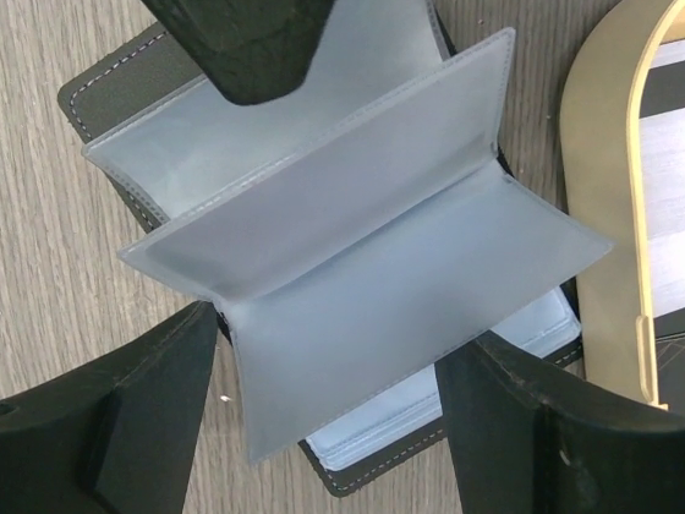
Along the camera's viewing axis, the surface at [341, 413] is 12.2 cm out.
Looking through the camera, the surface at [280, 182] is about 11.7 cm away.
The camera is separated from the surface at [233, 240] by 12.7 cm.
The camera sees the surface at [581, 49] at a depth of 14.9 cm.
Comparing how far the surface at [40, 100] and the surface at [226, 67] are from the camera, the farther is the surface at [40, 100].
The camera is separated from the surface at [674, 224] by 16.0 cm.
The segment joining the surface at [280, 182] and the surface at [581, 49] has a length of 9.7 cm.
